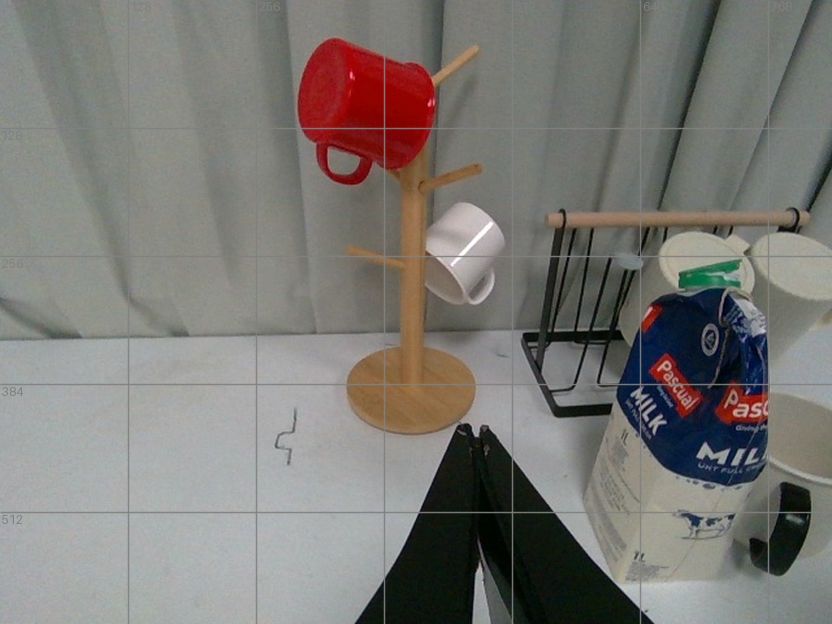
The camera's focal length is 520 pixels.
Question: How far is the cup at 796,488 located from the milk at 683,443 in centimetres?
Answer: Roughly 10.0 cm.

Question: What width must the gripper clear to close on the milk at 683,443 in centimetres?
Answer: Roughly 9.0 cm.

